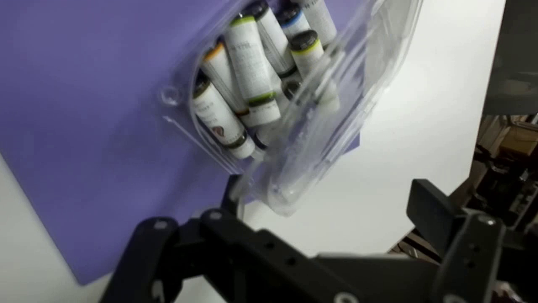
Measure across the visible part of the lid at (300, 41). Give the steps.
True span ≈ 2.3 cm
Endpoints: (289, 47), (316, 33)
Span in pixels = sqrt((316 - 289)^2 + (47 - 33)^2) = 30 px
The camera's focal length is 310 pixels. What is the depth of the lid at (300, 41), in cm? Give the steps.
Distance from the camera = focal length * true span / span in pixels = 310 * 2.3 / 30 = 23.8 cm
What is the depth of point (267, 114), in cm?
22.7
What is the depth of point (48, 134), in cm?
19.6
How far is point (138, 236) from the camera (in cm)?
10.1
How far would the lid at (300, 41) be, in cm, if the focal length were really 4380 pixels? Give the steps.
Distance from the camera = focal length * true span / span in pixels = 4380 * 2.3 / 30 = 335.8 cm
